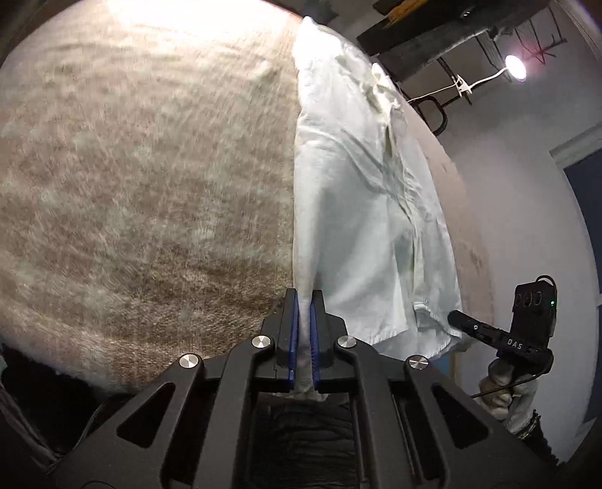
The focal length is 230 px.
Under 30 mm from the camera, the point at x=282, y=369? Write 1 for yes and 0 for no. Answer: 0
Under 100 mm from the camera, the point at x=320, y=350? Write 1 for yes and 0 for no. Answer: 1
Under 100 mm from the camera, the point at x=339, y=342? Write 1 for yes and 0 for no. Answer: 1
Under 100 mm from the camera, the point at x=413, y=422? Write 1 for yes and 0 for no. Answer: 1
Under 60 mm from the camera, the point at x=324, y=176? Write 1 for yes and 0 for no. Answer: 0
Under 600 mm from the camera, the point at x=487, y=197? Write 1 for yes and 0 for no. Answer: 0
